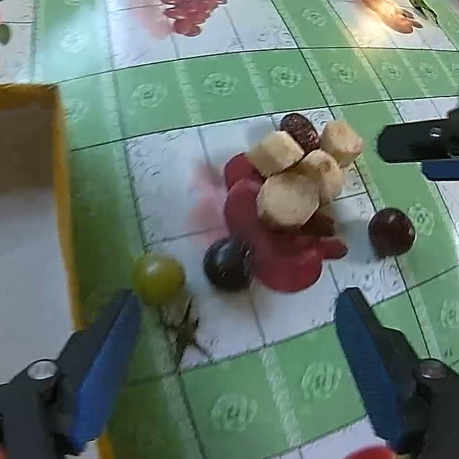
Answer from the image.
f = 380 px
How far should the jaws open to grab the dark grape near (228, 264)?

2.2 centimeters.

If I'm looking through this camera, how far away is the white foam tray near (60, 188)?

15.6 centimeters.

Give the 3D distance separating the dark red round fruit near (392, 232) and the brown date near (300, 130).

8.2 centimeters.

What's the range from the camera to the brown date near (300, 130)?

22.4 centimeters.

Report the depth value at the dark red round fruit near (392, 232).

20.0 centimeters.

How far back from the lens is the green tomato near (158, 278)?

17.0 centimeters.

